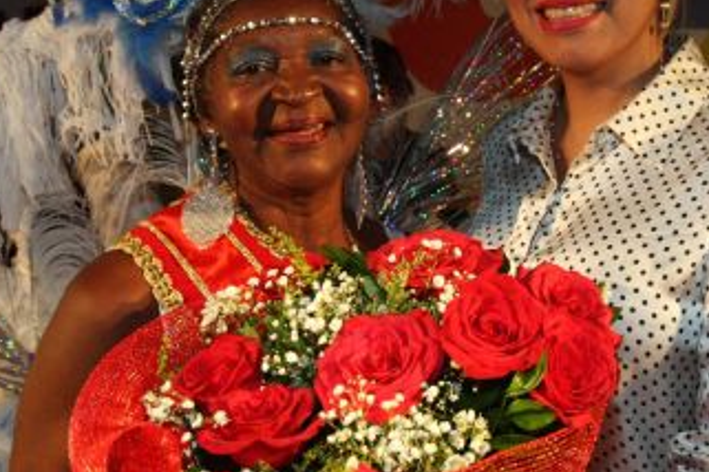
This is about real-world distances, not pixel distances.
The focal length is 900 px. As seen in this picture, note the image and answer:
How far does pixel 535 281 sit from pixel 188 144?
1.00 meters

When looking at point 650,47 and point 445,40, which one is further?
point 445,40

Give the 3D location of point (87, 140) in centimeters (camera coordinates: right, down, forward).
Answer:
(-57, -21, 196)

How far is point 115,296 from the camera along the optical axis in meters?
1.59

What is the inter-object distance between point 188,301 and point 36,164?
0.57 meters

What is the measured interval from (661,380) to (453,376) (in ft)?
1.51

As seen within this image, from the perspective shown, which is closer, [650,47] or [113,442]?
[113,442]

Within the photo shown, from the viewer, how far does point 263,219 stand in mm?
1811

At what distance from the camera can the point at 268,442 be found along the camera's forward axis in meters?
1.08

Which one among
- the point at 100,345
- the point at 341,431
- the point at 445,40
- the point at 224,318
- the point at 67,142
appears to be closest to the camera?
the point at 341,431

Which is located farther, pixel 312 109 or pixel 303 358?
pixel 312 109

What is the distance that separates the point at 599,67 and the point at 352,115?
1.55 feet

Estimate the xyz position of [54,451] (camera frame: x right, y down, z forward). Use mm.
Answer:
(-496, 355, 1546)

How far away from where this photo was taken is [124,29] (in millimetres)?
1833

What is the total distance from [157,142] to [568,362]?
1.25 meters

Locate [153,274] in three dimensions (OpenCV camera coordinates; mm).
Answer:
(-355, 66, 1626)

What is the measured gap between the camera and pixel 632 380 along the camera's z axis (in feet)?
4.82

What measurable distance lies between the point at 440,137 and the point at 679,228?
95cm

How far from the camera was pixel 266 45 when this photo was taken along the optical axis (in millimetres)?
1667

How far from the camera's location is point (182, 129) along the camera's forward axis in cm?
200

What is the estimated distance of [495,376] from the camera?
1098mm

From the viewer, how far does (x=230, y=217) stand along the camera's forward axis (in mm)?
1764

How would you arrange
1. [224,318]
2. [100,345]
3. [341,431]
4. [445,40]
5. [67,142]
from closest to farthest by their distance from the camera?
[341,431]
[224,318]
[100,345]
[67,142]
[445,40]
